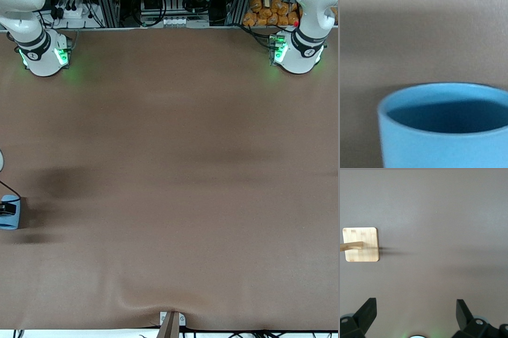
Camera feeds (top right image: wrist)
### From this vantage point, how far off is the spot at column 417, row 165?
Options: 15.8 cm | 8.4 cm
15.8 cm

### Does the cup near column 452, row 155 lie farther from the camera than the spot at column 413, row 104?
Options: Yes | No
No

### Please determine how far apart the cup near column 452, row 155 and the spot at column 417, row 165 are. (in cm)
1.8 cm.

